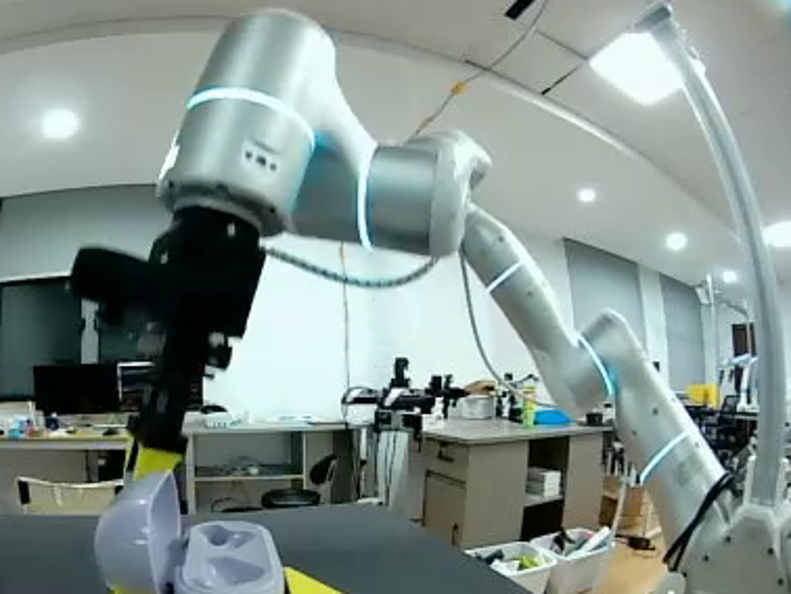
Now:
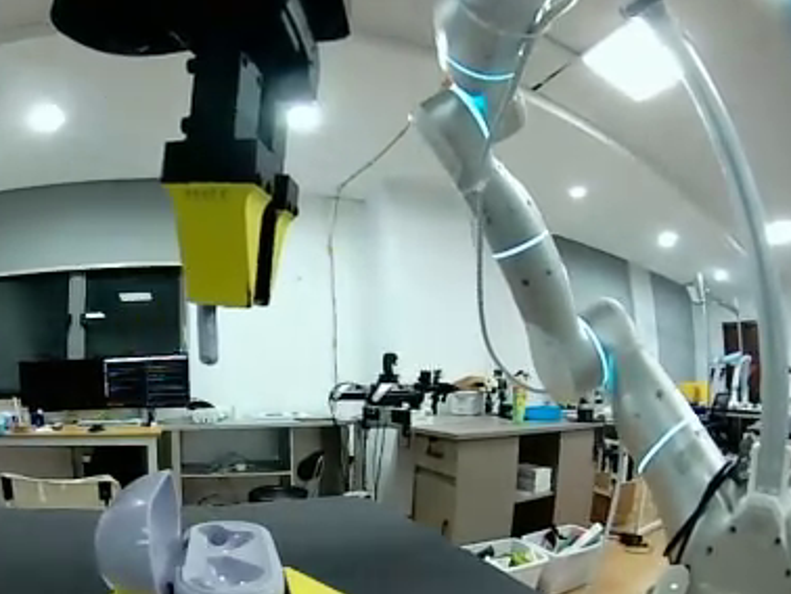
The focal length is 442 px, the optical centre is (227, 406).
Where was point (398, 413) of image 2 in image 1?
[409, 417]
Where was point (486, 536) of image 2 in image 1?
[495, 540]
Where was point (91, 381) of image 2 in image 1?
[104, 385]
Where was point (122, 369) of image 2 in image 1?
[135, 373]
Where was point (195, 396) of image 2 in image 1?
[208, 400]
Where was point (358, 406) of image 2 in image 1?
[370, 410]
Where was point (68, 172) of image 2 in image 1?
[80, 177]
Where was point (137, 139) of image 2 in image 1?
[145, 143]
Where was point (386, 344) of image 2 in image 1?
[397, 348]
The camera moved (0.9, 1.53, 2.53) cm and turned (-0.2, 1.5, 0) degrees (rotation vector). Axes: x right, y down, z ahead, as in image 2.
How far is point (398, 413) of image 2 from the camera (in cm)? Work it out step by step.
Same point in image 1: (409, 417)
Lens distortion: too large to triangulate
Depth by eye ≈ 208.0 cm
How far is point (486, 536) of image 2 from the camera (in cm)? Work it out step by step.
Same point in image 1: (495, 540)
Lens distortion: too large to triangulate
Depth by eye ≈ 163.7 cm
